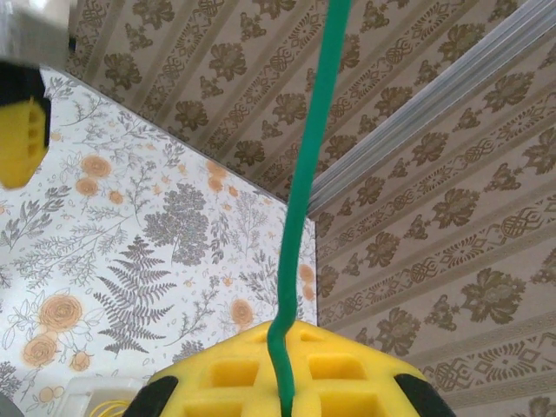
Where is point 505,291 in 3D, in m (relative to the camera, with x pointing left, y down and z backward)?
(-0.254, 0.094, -0.380)

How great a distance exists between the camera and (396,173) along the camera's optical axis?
0.625 meters

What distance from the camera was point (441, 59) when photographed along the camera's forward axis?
56.6 centimetres

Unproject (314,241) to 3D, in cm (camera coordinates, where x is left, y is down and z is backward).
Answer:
(-7.2, 7.2, -72.9)

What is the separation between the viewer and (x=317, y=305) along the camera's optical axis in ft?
2.071

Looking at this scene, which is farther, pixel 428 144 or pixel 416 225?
pixel 428 144

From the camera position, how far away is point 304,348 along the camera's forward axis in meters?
0.073

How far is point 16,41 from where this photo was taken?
0.156 metres

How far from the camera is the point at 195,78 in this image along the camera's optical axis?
0.616 meters

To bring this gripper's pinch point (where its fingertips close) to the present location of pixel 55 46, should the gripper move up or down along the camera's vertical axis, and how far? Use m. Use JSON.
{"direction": "up", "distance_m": 0.119}

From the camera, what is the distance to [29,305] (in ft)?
1.159

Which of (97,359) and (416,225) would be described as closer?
(97,359)

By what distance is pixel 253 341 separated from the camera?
7.8 centimetres

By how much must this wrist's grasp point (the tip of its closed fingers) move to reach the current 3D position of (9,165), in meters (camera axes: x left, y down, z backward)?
(0.197, -0.066, -0.148)

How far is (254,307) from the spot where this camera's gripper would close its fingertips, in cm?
46.0

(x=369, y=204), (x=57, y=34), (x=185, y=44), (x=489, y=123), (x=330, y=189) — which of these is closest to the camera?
(x=57, y=34)

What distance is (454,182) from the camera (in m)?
0.508

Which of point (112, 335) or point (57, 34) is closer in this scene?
point (57, 34)

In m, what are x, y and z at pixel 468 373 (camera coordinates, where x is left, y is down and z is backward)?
(-0.208, 0.183, -0.371)

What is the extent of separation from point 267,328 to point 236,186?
593 mm

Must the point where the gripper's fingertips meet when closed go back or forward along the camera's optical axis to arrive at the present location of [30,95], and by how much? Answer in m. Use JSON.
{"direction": "forward", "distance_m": 0.143}

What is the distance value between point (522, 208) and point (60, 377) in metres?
0.547

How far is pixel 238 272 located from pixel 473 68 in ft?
1.668

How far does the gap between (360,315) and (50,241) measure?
44.3 centimetres

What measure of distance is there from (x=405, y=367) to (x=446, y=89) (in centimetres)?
61.9

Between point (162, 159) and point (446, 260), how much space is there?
18.58 inches

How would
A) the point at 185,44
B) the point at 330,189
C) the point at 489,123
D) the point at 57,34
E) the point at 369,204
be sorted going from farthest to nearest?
the point at 330,189, the point at 369,204, the point at 185,44, the point at 489,123, the point at 57,34
